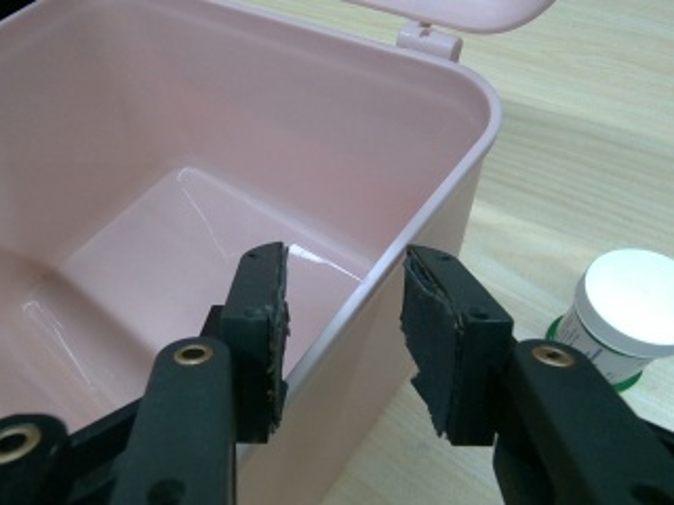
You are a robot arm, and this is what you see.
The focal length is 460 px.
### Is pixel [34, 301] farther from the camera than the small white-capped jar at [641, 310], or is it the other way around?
pixel [34, 301]

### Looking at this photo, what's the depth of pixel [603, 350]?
7.2in

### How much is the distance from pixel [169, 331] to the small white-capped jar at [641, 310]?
8.3in

